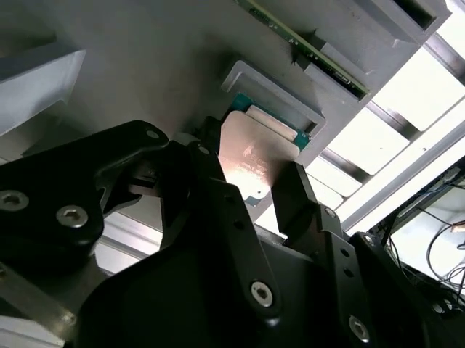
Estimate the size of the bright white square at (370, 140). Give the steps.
True size ≈ 3.1 cm
Opposite edges: (353, 163), (385, 123)
Size in the image = √((385 - 353)² + (163 - 123)²) = 51 px
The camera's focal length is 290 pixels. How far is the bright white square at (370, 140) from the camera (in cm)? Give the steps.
Distance = focal length · true size / size in the image = 290 · 3.1 / 51 = 17.6 cm
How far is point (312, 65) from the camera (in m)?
0.13
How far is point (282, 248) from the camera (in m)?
0.09
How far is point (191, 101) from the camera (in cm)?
16.1
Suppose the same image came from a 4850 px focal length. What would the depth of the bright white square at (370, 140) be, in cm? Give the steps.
Distance = focal length · true size / size in the image = 4850 · 3.1 / 51 = 294.8 cm
